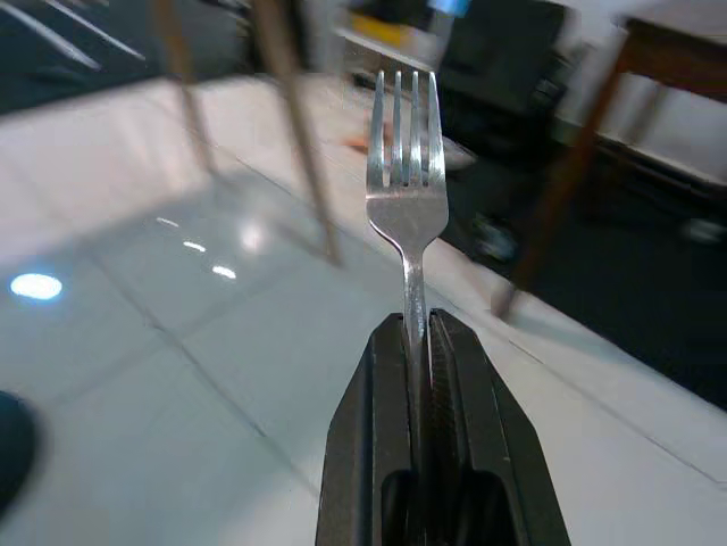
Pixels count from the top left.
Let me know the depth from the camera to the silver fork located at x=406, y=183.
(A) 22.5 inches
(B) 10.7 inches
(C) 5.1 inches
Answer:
(C)
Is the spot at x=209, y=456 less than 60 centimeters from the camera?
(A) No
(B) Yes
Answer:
(A)
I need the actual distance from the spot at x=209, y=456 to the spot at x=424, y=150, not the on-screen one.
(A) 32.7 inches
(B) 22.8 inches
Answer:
(A)
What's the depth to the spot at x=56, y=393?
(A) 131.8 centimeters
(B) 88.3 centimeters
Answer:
(B)
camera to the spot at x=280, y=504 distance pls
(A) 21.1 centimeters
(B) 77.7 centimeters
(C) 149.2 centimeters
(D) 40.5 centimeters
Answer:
(B)
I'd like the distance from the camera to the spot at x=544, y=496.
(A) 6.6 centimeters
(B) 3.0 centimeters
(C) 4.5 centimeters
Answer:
(A)
